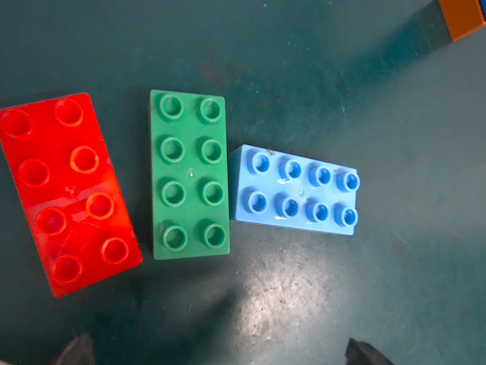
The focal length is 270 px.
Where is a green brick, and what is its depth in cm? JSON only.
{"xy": [188, 118], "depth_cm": 10.7}
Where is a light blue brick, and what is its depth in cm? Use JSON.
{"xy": [288, 190], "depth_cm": 12.0}
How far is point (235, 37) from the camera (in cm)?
13.5
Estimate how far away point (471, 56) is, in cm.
19.0
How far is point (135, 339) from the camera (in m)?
0.115
